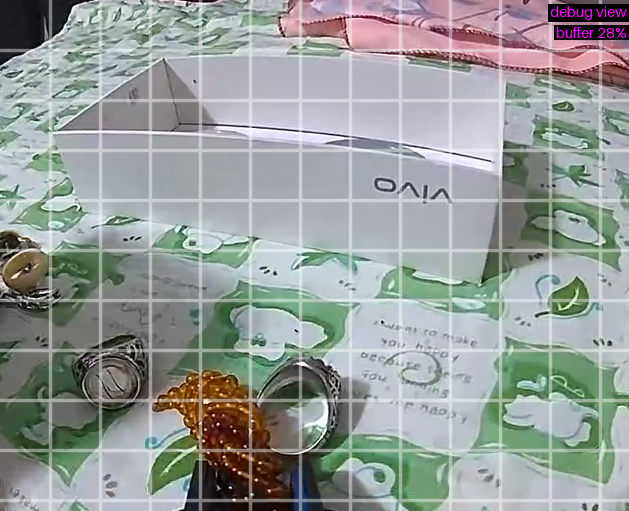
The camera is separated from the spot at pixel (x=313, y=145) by 0.167 meters.
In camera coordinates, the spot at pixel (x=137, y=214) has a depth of 0.220 meters.
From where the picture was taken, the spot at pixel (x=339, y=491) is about 0.117 meters away.
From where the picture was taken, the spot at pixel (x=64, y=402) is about 0.141 meters away.
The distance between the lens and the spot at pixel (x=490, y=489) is 0.115 meters.
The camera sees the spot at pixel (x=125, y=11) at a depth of 0.615 meters.
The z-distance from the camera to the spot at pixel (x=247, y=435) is 0.115 meters.
